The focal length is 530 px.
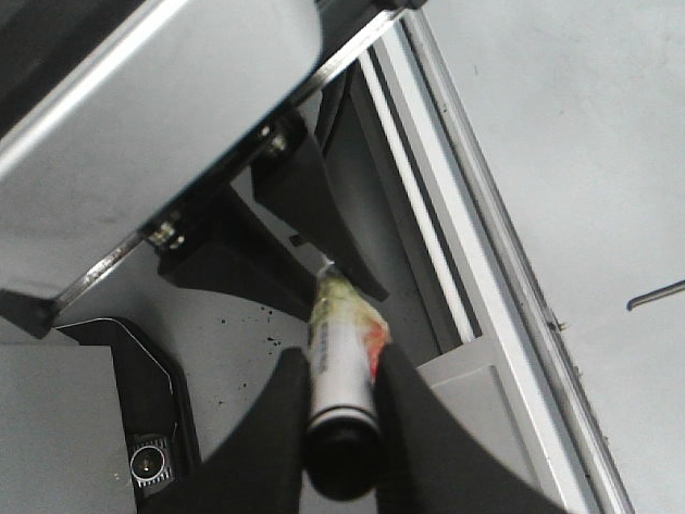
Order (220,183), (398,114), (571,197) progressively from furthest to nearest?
1. (398,114)
2. (571,197)
3. (220,183)

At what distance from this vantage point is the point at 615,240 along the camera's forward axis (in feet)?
0.760

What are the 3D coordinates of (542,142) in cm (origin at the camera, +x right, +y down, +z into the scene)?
(9.9, -5.7, 26.2)

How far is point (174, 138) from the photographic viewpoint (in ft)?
0.246

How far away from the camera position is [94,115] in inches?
2.63

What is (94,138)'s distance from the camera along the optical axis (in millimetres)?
69

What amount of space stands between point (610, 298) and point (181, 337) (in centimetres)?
94.6

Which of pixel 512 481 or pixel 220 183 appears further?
pixel 220 183

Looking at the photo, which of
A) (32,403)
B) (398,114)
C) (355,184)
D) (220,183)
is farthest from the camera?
(355,184)

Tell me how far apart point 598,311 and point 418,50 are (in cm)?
20.8

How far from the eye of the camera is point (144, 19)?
64 mm

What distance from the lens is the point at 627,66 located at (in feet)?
0.678

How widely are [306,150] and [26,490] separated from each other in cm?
60.2

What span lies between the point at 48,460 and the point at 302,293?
1.944ft

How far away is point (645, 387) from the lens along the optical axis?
9.21 inches

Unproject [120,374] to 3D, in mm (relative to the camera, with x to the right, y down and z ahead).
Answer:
(-369, 194, 899)

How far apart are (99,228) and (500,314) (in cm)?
29.3

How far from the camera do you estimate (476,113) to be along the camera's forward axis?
0.312 metres

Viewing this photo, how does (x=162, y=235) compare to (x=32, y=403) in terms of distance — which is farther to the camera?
(x=32, y=403)

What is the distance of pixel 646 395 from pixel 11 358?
643 millimetres

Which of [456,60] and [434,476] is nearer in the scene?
[434,476]

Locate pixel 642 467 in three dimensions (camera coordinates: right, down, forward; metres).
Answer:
(0.137, 0.096, 0.246)

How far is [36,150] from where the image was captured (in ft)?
0.219
